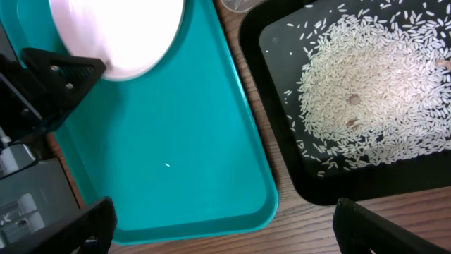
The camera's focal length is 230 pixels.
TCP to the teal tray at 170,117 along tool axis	19 centimetres
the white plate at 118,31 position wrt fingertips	13 centimetres to the left, then 6 centimetres up, then 23 centimetres forward
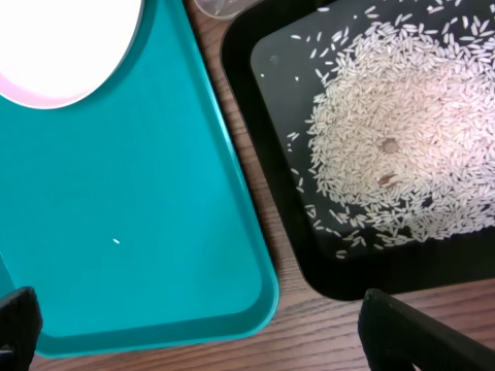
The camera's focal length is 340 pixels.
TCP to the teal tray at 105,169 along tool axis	20 centimetres
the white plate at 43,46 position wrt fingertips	13 centimetres to the left, then 6 centimetres up, then 23 centimetres forward
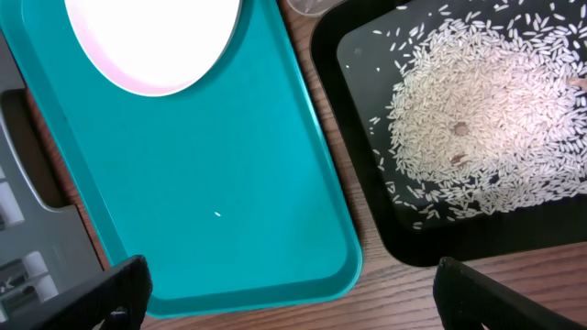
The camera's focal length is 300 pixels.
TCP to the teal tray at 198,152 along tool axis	20 centimetres
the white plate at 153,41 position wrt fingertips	13 centimetres to the left, then 6 centimetres up, then 23 centimetres forward
